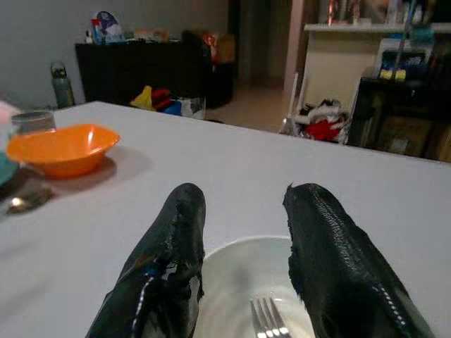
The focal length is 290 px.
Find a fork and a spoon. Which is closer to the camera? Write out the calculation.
Fork: pixel (268, 323), depth: about 23.8 cm
Spoon: pixel (32, 200), depth: about 41.7 cm
Compare the depths: 23.8 < 41.7
Closer: fork
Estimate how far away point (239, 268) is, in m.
0.25
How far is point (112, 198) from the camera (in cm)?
43.8
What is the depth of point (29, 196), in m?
0.42
